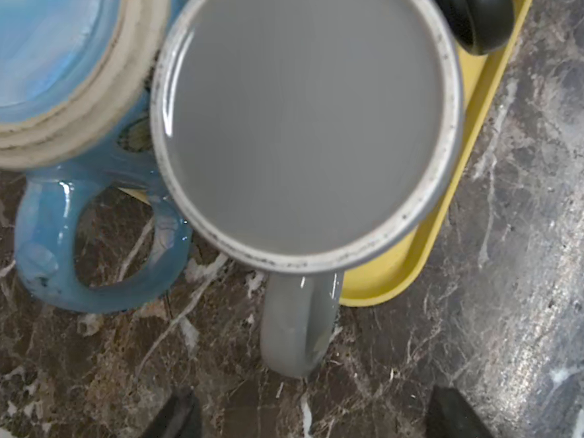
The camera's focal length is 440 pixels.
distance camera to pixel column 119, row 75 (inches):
4.4
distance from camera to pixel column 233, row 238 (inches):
4.2
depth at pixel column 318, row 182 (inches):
4.0
